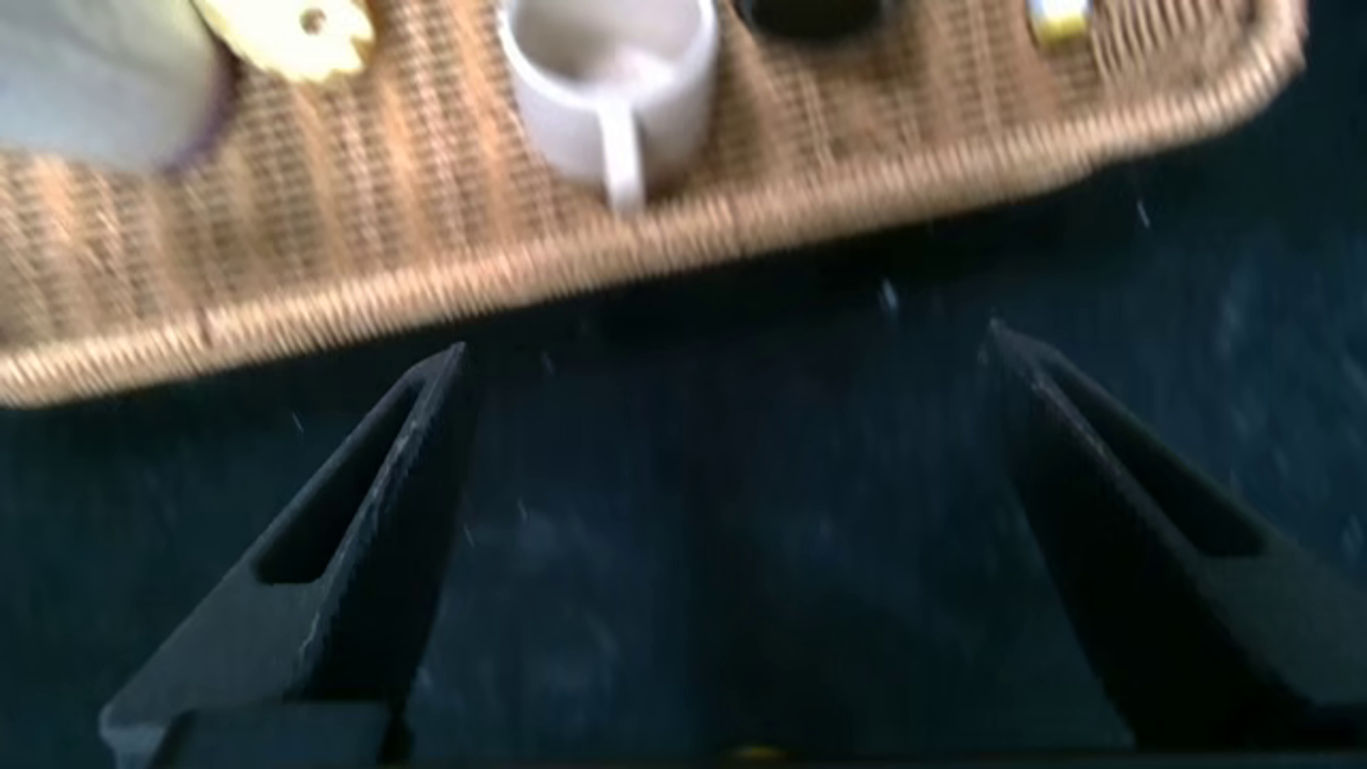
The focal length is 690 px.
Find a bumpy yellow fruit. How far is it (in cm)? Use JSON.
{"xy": [306, 39], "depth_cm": 21.1}
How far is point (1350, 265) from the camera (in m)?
0.227
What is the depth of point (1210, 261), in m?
0.228
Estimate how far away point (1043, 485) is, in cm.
9.9
